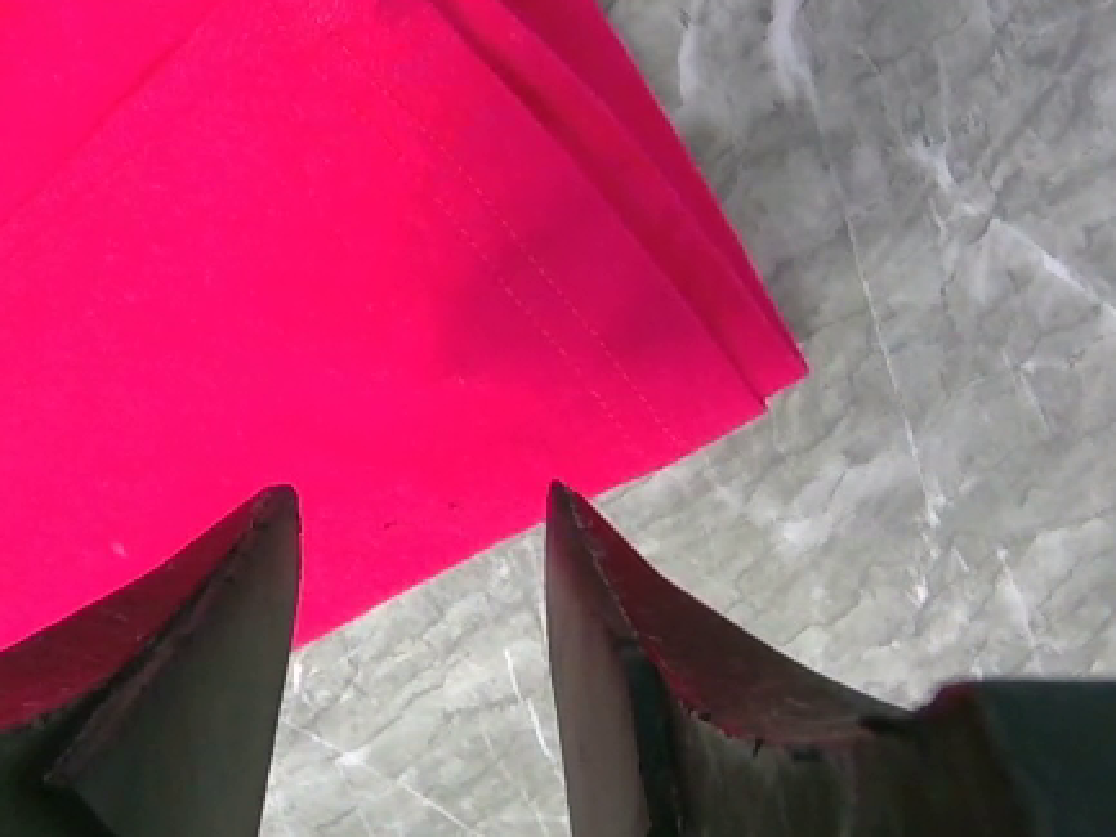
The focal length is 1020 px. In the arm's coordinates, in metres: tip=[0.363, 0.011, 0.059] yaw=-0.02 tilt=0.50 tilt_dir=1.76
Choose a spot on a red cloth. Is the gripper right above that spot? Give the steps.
Red cloth: pixel (114, 155)
Where the gripper would land: (453, 403)
Gap right in the picture: about -0.059 m
Gap up in the picture: about 0.045 m
Picture right, in the arm's axes = (cos(yaw), sin(yaw)) = (cos(-0.02), sin(-0.02)) = (1.000, -0.020)
Picture up, in the arm's axes = (-sin(yaw), cos(yaw)) = (0.020, 1.000)
Move = gap right * picture right + gap up * picture up = -0.059 * (1.000, -0.020) + 0.045 * (0.020, 1.000) = (-0.058, 0.046) m
Target = tip + move = (0.363, 0.011) + (-0.058, 0.046) = (0.305, 0.057) m
Length of the move = sqrt((-0.058)^2 + 0.046^2) = 0.074 m
Lined up (within 0.02 m)? 0.074 >= 0.02, so no
